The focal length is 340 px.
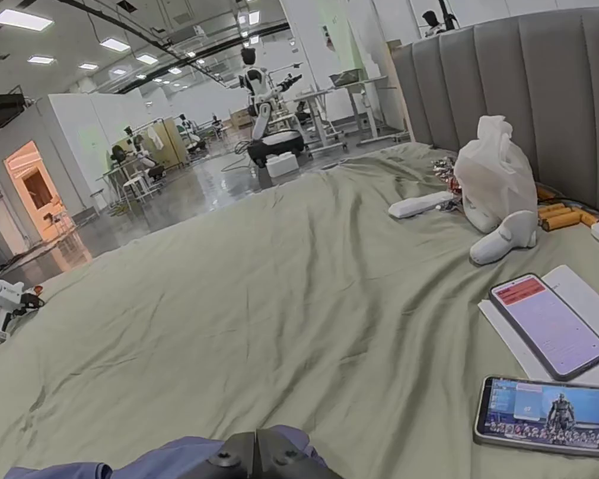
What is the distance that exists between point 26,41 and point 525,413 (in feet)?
27.920

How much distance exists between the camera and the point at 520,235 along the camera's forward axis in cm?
45.6

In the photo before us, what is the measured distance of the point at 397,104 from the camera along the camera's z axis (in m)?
3.576

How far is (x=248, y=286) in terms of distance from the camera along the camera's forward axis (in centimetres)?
59.9

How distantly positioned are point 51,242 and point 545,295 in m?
7.614

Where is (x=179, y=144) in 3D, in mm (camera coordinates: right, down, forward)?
(-2459, -2046, 6656)

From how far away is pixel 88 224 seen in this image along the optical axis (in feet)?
18.834

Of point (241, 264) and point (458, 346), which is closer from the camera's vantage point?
point (458, 346)

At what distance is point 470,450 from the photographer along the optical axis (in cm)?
22.6

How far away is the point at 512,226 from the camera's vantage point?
0.460m

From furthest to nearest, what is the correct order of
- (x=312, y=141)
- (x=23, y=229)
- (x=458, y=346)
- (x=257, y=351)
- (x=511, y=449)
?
(x=23, y=229)
(x=312, y=141)
(x=257, y=351)
(x=458, y=346)
(x=511, y=449)

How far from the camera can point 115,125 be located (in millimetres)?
6491

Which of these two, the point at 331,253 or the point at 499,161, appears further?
the point at 331,253

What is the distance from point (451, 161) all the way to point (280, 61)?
6786mm

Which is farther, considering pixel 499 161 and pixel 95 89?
pixel 95 89

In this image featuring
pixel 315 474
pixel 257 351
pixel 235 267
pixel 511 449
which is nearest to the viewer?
pixel 315 474

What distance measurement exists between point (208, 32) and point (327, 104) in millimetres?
3837

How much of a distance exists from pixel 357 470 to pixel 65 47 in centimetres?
853.1

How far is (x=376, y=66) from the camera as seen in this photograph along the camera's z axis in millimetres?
3487

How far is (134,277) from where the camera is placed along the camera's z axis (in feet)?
2.714

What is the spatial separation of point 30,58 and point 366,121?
700.9 cm

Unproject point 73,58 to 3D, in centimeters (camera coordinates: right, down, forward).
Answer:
(-477.4, -424.7, 570.7)

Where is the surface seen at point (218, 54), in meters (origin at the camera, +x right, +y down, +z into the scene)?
(-1.608, -4.035, 6.491)
